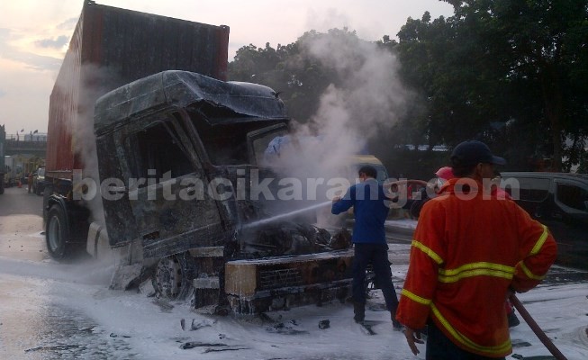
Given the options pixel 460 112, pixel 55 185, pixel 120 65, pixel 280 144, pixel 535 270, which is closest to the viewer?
pixel 535 270

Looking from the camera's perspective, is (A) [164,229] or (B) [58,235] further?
(B) [58,235]

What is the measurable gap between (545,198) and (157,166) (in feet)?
31.2

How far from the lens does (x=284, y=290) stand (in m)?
5.50

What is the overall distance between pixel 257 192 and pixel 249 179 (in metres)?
0.17

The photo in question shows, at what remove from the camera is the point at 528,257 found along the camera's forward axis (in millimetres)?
2721

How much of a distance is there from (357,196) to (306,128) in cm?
205

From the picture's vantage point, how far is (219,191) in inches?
227

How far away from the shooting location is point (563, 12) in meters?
15.3

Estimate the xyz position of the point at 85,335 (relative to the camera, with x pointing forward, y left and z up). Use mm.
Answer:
(5227, 1917, -1432)

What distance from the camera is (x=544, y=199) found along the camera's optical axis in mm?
12805

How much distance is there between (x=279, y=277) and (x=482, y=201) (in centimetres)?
314

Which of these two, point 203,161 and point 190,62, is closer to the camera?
point 203,161

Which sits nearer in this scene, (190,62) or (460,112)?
(190,62)

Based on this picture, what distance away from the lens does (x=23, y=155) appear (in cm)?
5666

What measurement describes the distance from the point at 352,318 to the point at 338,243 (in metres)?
0.94

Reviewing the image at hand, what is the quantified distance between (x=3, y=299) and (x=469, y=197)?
5.80m

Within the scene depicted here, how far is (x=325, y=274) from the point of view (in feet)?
19.6

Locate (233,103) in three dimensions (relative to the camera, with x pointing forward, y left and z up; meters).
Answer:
(6.15, 0.65, 0.83)

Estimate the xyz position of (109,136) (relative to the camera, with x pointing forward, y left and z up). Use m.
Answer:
(6.62, 2.16, 0.51)

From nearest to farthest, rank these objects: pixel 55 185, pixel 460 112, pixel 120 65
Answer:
pixel 120 65 < pixel 55 185 < pixel 460 112

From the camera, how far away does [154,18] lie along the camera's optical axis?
28.4 feet

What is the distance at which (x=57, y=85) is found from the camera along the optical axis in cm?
1180
